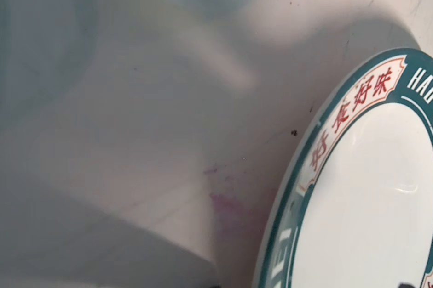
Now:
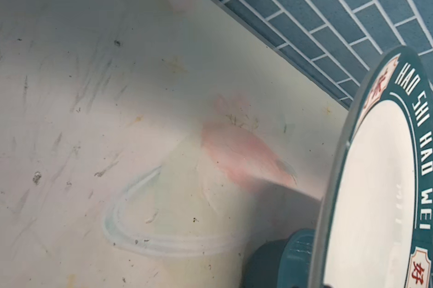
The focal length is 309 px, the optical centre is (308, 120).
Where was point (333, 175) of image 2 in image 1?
moved
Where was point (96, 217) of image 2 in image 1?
out of view
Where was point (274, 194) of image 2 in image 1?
out of view
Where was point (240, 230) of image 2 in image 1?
out of view
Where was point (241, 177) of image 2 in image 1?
out of view
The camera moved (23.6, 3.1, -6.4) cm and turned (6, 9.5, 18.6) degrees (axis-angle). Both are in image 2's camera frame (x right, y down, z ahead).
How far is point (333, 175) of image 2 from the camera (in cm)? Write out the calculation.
Match in image 1: it moved, so can't triangulate
Depth by eye ≈ 8.3 cm
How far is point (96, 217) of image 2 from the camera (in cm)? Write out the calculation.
Match in image 1: out of view, so can't triangulate
Depth by eye ≈ 25.9 cm
